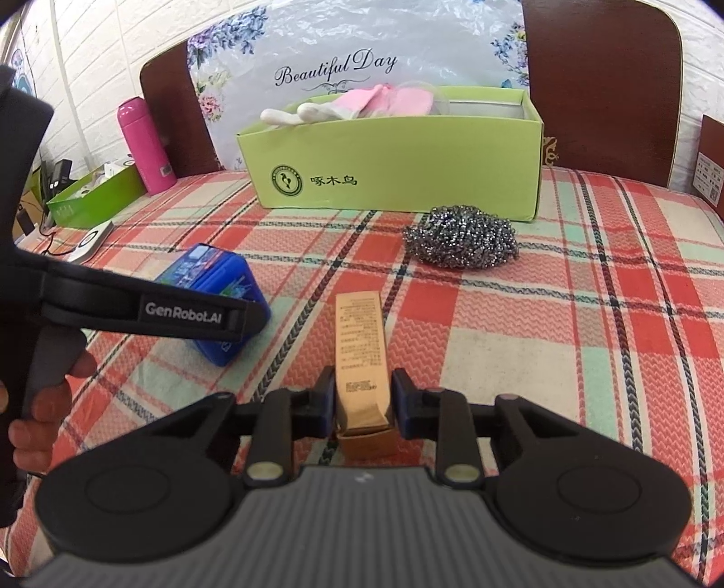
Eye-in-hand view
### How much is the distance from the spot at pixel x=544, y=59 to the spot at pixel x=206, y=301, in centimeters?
Roughly 40.4 cm.

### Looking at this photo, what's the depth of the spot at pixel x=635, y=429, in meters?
Maybe 0.119 m.

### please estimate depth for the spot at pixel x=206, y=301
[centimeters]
It's about 11.7 cm away.

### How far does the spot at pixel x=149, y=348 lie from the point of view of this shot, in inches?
Roughly 8.7 in from the viewpoint.

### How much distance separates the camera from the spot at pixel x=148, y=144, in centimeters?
Depth: 48.1 cm.

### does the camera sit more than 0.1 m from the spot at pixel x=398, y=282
yes

